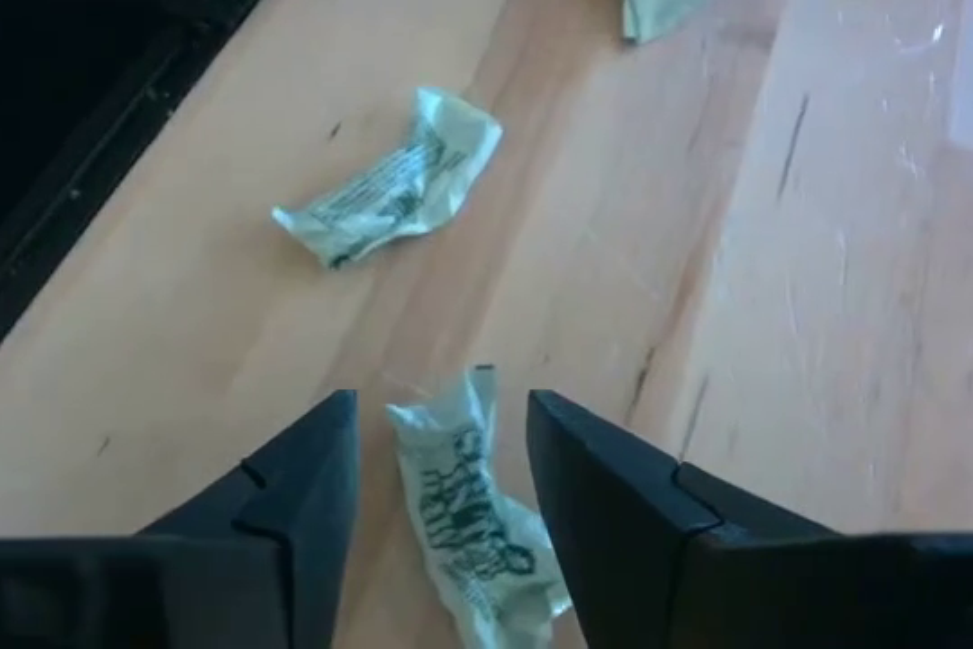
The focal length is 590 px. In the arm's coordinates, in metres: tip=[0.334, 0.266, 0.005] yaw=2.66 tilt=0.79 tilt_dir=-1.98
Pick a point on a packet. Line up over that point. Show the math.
Packet: at (458, 473)
Where the gripper would land: (457, 424)
Gap right in the image ≈ 0.000 m
Gap up in the image ≈ -0.009 m
Image right, in the arm's axes = (cos(yaw), sin(yaw)) = (cos(2.66), sin(2.66)) = (-0.886, 0.463)
Image up, in the arm's axes = (-sin(yaw), cos(yaw)) = (-0.463, -0.886)
Move = gap right × image right + gap up × image up = 0.000 × (-0.886, 0.463) + (-0.009) × (-0.463, -0.886) = (0.004, 0.008) m
Target = tip + move = (0.334, 0.266) + (0.004, 0.008) = (0.338, 0.274) m
Distance to move = √(0.004² + 0.008²) = 0.009 m
Lined up before moving (within 0.02 m)? 0.009 < 0.02, so yes
